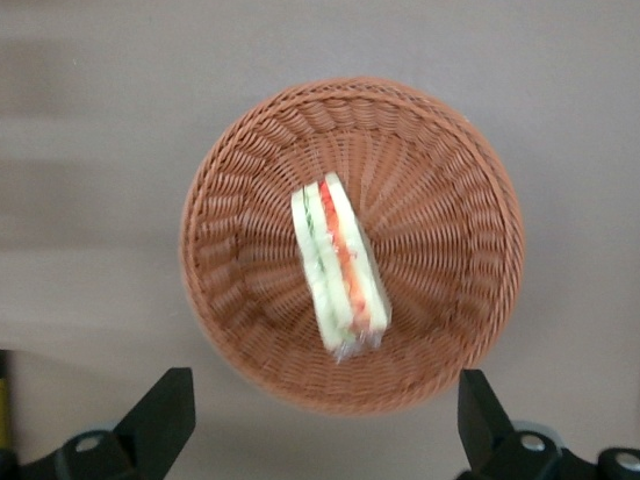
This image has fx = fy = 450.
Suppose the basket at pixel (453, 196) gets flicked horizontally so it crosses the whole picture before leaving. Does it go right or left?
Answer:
Left
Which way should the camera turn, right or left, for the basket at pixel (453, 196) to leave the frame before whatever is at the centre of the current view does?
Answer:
Left
